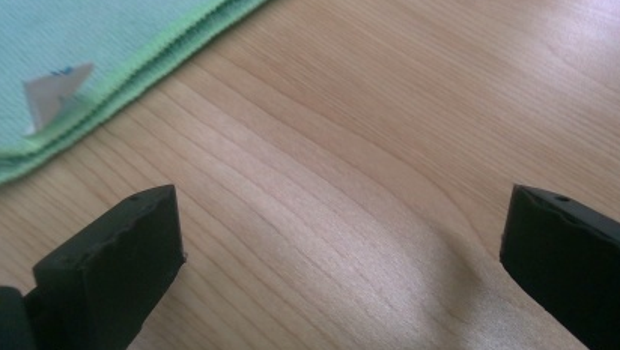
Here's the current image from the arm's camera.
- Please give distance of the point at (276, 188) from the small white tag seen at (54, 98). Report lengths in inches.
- 3.1 in.
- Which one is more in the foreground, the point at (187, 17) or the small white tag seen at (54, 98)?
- The small white tag seen at (54, 98).
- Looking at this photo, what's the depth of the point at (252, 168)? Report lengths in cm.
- 12.3 cm.
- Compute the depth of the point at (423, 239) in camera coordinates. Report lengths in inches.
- 4.4 in.
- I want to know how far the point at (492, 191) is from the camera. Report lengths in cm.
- 12.1 cm.
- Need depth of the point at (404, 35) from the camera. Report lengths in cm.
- 15.5 cm.
